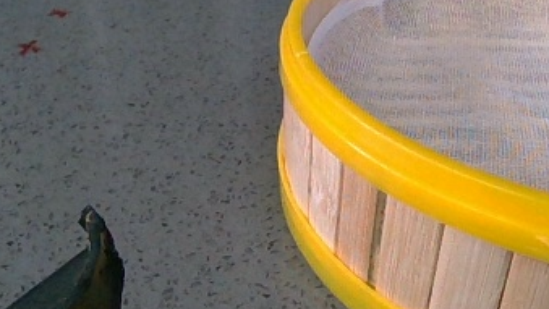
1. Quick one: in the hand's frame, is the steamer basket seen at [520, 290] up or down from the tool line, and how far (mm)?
Down 46 millimeters
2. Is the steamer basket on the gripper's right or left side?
Right
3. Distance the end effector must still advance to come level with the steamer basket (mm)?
40 millimeters
